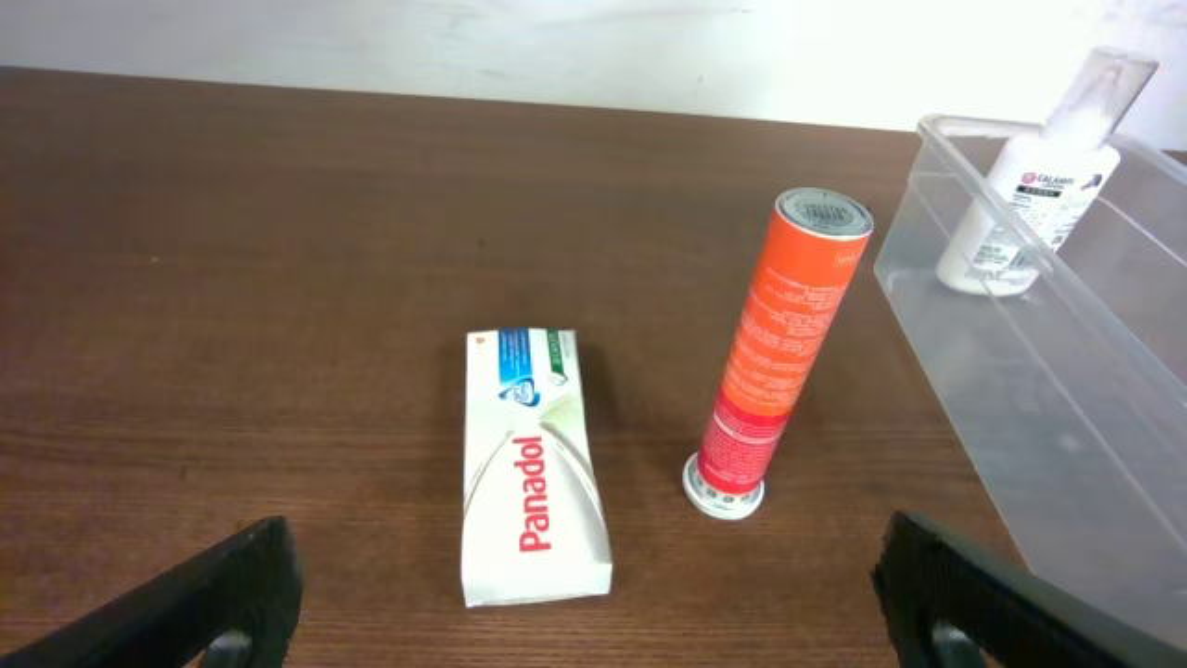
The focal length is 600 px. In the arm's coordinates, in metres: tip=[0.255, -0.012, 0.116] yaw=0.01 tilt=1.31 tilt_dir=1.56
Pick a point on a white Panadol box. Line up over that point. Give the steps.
White Panadol box: at (533, 520)
Where the gripper would land: below the image
Error right in the image ≈ -0.012 m
Error up in the image ≈ 0.067 m
Image right, in the arm's axes = (cos(yaw), sin(yaw)) = (cos(0.01), sin(0.01)) = (1.000, 0.010)
Image up, in the arm's axes = (-sin(yaw), cos(yaw)) = (-0.010, 1.000)
Move = error right * image right + error up * image up = -0.012 * (1.000, 0.010) + 0.067 * (-0.010, 1.000) = (-0.013, 0.067) m
Target = tip + move = (0.255, -0.012) + (-0.013, 0.067) = (0.242, 0.055) m
Length of the move = sqrt((-0.013)^2 + 0.067^2) = 0.068 m
Lined up before moving (within 0.02 m)? 0.068 >= 0.02, so no
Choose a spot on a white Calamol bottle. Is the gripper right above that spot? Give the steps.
White Calamol bottle: at (1058, 164)
Where the gripper would land: below the image
Error right in the image ≈ 0.252 m
Error up in the image ≈ 0.252 m
Image right, in the arm's axes = (cos(yaw), sin(yaw)) = (cos(0.01), sin(0.01)) = (1.000, 0.010)
Image up, in the arm's axes = (-sin(yaw), cos(yaw)) = (-0.010, 1.000)
Move = error right * image right + error up * image up = 0.252 * (1.000, 0.010) + 0.252 * (-0.010, 1.000) = (0.249, 0.255) m
Target = tip + move = (0.255, -0.012) + (0.249, 0.255) = (0.504, 0.243) m
Length of the move = sqrt(0.249^2 + 0.255^2) = 0.356 m
Lined up (within 0.02 m)? 0.356 >= 0.02, so no
